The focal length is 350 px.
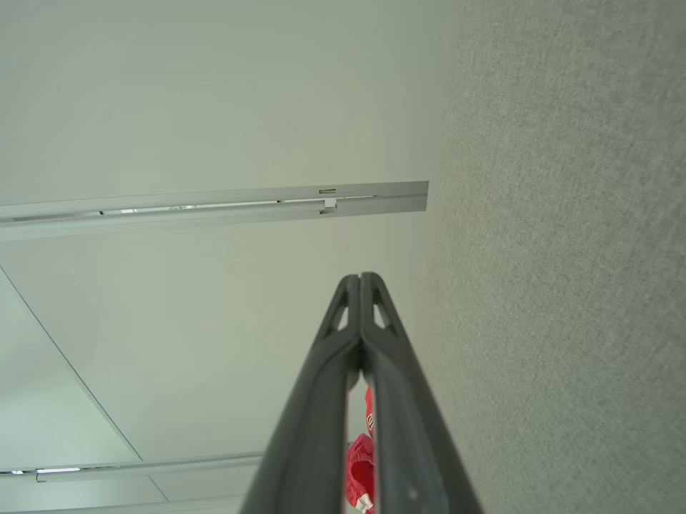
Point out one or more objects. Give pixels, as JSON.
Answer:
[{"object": "garment", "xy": [359, 464]}]

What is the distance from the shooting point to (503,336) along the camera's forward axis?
242mm

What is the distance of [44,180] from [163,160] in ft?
0.80

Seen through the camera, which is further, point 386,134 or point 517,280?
point 386,134

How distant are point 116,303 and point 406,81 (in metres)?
0.81

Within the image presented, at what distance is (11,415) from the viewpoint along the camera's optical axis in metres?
1.02

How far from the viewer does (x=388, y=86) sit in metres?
0.64

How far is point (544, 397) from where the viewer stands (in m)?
0.20

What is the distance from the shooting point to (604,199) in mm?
151

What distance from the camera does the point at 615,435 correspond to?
154 millimetres

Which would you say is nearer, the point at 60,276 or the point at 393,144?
the point at 393,144

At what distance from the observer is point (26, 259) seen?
760 mm

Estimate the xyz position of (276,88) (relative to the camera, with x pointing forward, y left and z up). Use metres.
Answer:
(0.635, 0.120, 0.304)

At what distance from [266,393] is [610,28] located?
3.738 feet

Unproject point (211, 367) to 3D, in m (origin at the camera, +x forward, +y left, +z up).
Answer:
(1.000, 0.369, -0.312)

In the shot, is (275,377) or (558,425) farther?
(275,377)

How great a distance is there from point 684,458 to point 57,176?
92.2 centimetres

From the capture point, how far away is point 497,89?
0.23 m
